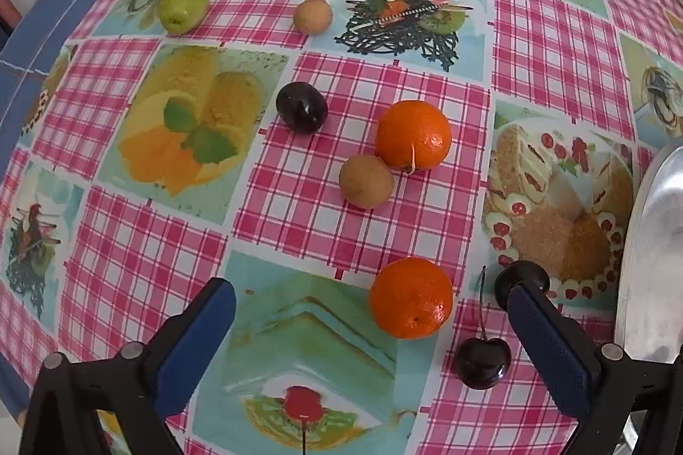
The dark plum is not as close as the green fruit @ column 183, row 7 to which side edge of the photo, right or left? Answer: Left.
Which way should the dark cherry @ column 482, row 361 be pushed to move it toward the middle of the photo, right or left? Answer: Left.
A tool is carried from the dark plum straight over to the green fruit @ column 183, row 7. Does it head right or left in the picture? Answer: Left.
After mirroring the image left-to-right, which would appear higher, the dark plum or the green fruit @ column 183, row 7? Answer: The green fruit.
